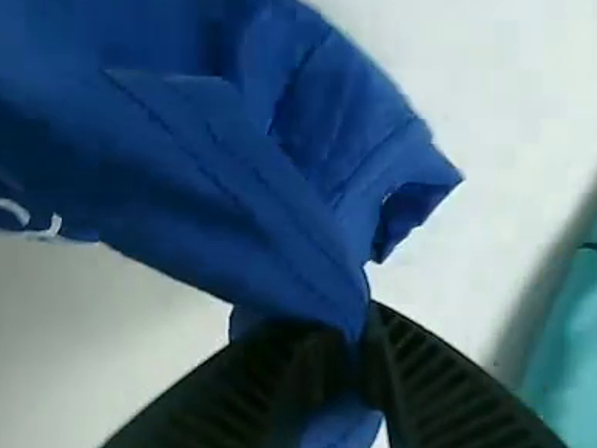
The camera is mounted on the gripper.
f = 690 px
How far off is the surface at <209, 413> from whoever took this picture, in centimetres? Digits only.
10.1
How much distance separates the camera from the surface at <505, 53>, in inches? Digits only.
10.7
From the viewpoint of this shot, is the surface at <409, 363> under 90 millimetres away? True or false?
False.
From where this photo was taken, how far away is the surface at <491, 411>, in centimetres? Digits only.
9.7
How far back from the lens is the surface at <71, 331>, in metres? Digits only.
0.273
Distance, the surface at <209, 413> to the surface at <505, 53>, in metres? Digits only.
0.217
